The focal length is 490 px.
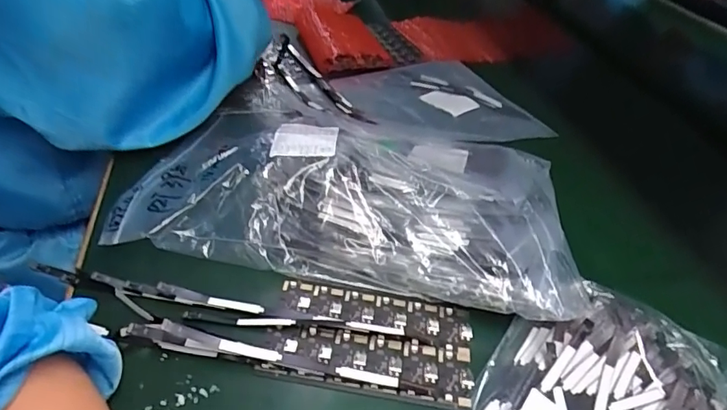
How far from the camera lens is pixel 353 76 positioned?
643 millimetres

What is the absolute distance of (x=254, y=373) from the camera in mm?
299

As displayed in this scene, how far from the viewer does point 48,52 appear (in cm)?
38.4

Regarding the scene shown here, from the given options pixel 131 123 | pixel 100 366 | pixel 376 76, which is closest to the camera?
pixel 100 366

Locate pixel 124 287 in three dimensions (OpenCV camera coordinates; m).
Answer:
(-0.163, 0.056, 0.336)

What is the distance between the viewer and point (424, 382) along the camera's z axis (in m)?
0.30

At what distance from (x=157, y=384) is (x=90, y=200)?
33.4 centimetres

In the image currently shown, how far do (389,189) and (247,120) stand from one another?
232 mm

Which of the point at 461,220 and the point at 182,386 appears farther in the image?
the point at 461,220

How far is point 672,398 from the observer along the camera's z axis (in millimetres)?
301

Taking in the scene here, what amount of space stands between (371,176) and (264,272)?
0.354 ft

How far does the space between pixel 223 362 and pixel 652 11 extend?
1.41 m

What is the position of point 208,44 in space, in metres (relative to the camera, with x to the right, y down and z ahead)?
(-0.143, -0.149, 0.455)

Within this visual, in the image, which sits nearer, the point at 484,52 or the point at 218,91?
the point at 218,91

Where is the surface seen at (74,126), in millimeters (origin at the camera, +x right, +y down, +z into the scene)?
(-246, -66, 418)

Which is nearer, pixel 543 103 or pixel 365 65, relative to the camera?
pixel 365 65

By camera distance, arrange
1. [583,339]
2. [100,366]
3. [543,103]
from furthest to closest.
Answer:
[543,103]
[583,339]
[100,366]

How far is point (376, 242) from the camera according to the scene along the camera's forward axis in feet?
1.16

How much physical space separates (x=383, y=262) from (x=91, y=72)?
11.27 inches

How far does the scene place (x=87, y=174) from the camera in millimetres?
524

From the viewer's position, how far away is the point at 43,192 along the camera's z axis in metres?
0.50

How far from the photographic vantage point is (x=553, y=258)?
344 mm

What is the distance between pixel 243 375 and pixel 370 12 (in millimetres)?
698
